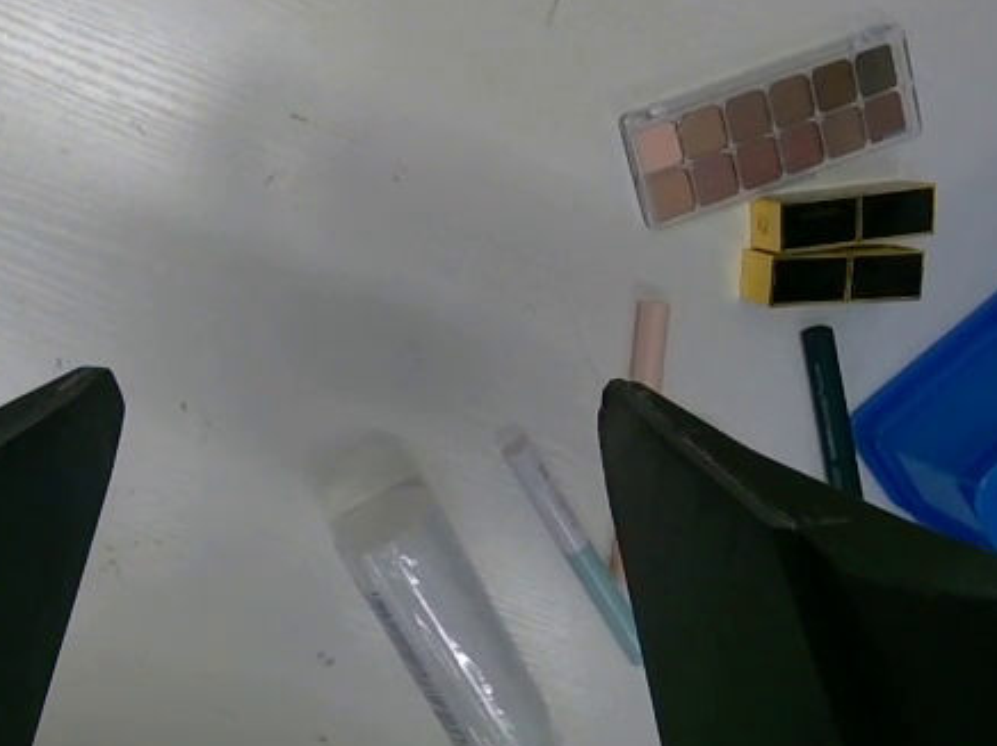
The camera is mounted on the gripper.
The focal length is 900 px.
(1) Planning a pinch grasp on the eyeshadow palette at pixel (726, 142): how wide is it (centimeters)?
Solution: 4.9
